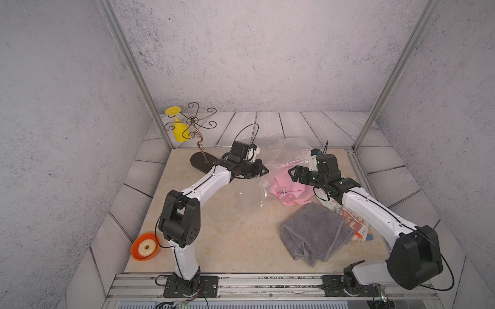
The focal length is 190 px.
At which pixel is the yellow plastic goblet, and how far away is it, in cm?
(180, 129), 98.1 cm
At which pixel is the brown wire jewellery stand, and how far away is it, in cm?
(193, 120), 92.0 cm
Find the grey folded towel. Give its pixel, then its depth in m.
(313, 234), 0.834 m
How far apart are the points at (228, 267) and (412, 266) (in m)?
0.620
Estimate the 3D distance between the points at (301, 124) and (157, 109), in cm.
81.1
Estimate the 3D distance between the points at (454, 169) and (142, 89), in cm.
130.5
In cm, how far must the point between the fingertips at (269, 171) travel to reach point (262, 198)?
12.8
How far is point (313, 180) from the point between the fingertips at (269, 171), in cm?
22.2
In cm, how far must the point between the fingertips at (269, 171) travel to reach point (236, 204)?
25.6
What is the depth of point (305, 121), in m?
1.132
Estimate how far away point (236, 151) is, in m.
0.716
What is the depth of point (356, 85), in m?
0.966
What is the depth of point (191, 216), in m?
0.482
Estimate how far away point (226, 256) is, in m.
0.826
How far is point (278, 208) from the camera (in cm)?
96.4
